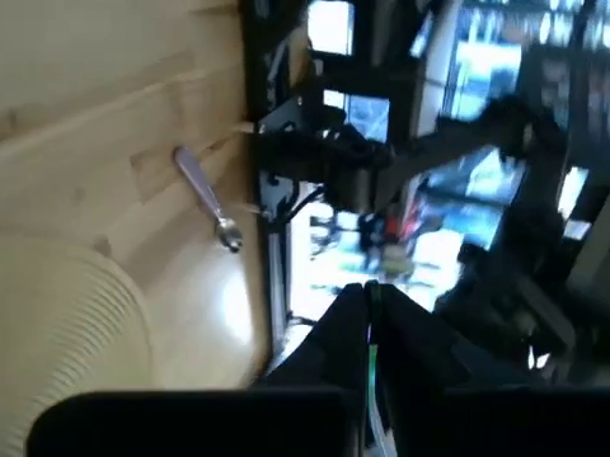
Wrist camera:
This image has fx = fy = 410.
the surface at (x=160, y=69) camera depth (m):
0.324
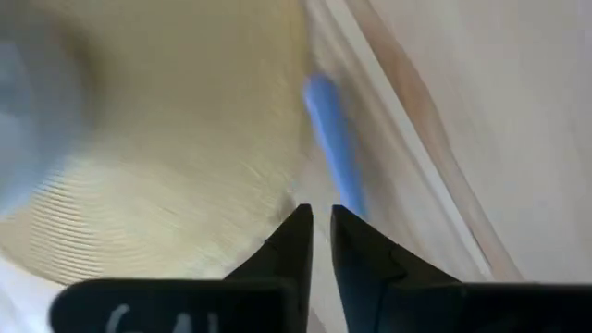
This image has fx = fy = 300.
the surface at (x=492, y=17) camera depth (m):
0.150
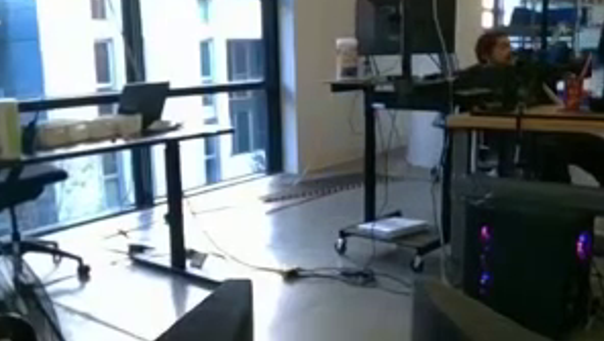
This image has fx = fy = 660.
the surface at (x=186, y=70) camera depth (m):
5.168
